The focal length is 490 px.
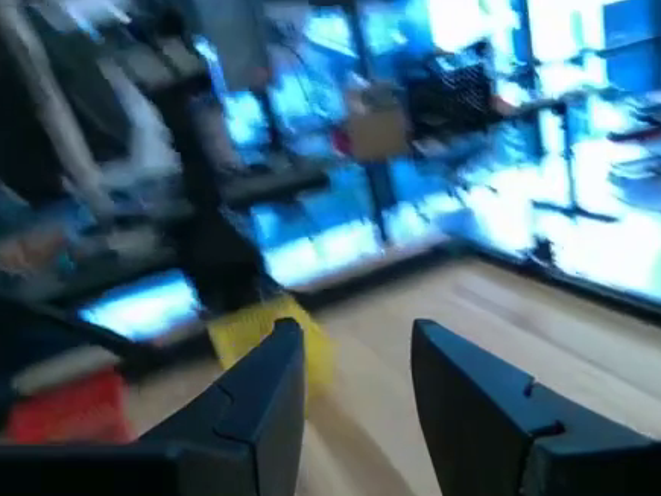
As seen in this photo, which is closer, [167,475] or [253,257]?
[167,475]

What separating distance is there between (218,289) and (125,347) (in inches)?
5.68

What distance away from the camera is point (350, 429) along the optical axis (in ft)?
1.555

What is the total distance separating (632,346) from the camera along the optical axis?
1.639ft

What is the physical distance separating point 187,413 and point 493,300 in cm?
63.7

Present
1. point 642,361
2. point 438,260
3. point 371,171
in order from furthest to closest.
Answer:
point 371,171, point 438,260, point 642,361

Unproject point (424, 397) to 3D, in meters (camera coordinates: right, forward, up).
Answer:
(0.018, 0.094, -0.029)

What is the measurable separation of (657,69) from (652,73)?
4.6 centimetres

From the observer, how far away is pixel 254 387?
0.072 meters

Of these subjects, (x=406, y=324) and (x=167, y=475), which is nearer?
(x=167, y=475)

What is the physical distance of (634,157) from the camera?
3896 millimetres

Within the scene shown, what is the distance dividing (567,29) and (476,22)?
871 millimetres

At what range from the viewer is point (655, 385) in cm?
43.9

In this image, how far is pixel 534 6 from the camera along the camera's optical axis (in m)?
4.022

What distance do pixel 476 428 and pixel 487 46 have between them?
8.720ft

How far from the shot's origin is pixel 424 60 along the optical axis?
2323mm

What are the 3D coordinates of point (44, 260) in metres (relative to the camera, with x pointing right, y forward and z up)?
(-0.628, 1.060, -0.028)

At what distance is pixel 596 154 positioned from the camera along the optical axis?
4.039 m

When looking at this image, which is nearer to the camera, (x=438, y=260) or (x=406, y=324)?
(x=406, y=324)

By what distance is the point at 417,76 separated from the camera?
2.318 metres

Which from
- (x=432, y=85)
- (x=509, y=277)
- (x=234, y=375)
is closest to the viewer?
(x=234, y=375)

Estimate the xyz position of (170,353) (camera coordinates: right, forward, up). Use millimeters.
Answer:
(-222, 676, -147)

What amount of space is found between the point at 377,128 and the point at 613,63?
3.063 metres
